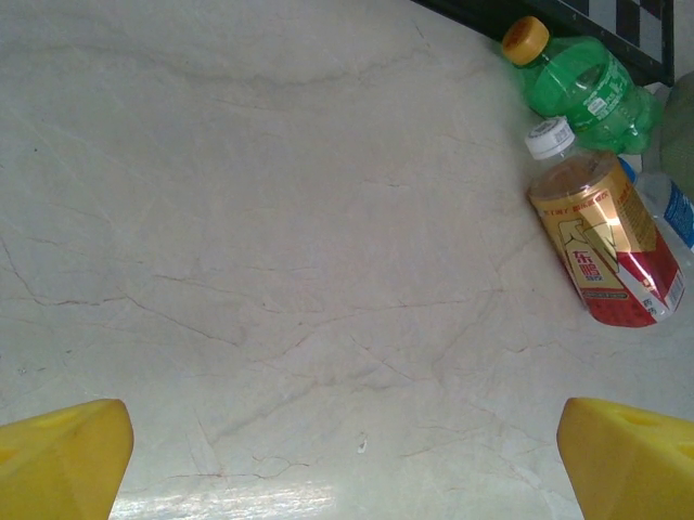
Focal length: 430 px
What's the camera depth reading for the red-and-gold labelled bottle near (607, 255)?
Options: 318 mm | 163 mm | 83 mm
318 mm

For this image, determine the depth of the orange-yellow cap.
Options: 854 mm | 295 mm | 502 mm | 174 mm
295 mm

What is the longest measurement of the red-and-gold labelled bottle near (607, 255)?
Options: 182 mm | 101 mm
182 mm

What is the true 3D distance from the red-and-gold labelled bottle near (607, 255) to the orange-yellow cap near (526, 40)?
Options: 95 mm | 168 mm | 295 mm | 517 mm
168 mm

